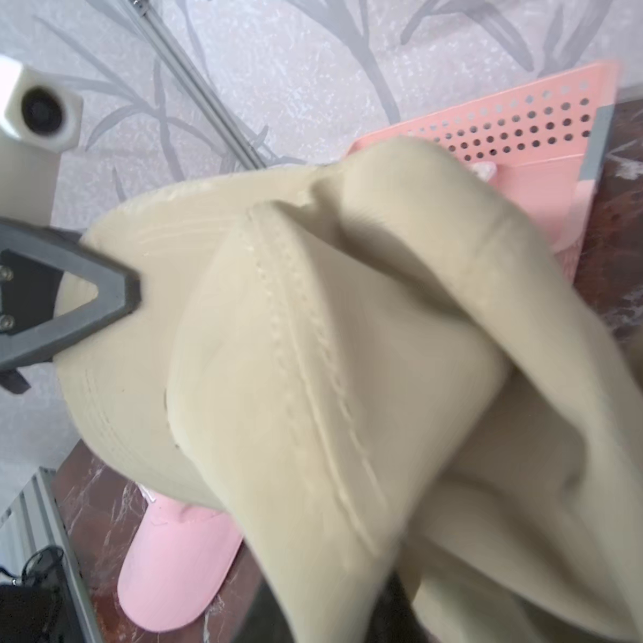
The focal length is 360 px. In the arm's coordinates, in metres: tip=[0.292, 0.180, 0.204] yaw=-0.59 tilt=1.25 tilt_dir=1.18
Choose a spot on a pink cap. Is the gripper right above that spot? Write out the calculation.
Pink cap: pixel (187, 541)
Where the gripper would land: (492, 613)
Offset right in the picture ≈ -0.282 m
Offset up in the picture ≈ 0.066 m
Picture right, in the arm's axes = (cos(yaw), sin(yaw)) = (cos(-0.59), sin(-0.59)) = (0.831, -0.556)
Picture up, in the arm's axes = (-sin(yaw), cos(yaw)) = (0.556, 0.831)
Move = offset right × picture right + offset up × picture up = -0.282 × (0.831, -0.556) + 0.066 × (0.556, 0.831) = (-0.198, 0.212) m
Target = tip + move = (0.292, 0.180) + (-0.198, 0.212) = (0.094, 0.392) m
Length of the move = √((-0.198)² + 0.212²) = 0.290 m
Lined up (within 0.02 m)? 0.290 ≥ 0.02, so no
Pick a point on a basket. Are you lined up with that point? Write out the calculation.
Basket: pixel (537, 128)
Where the gripper would land: (492, 613)
Offset right in the picture ≈ 0.163 m
Offset up in the picture ≈ 0.370 m
Picture right, in the arm's axes = (cos(yaw), sin(yaw)) = (cos(-0.59), sin(-0.59)) = (0.831, -0.556)
Picture up, in the arm's axes = (-sin(yaw), cos(yaw)) = (0.556, 0.831)
Move = offset right × picture right + offset up × picture up = 0.163 × (0.831, -0.556) + 0.370 × (0.556, 0.831) = (0.341, 0.217) m
Target = tip + move = (0.292, 0.180) + (0.341, 0.217) = (0.633, 0.397) m
Length of the move = √(0.341² + 0.217²) = 0.404 m
Lined up (within 0.02 m)? 0.404 ≥ 0.02, so no
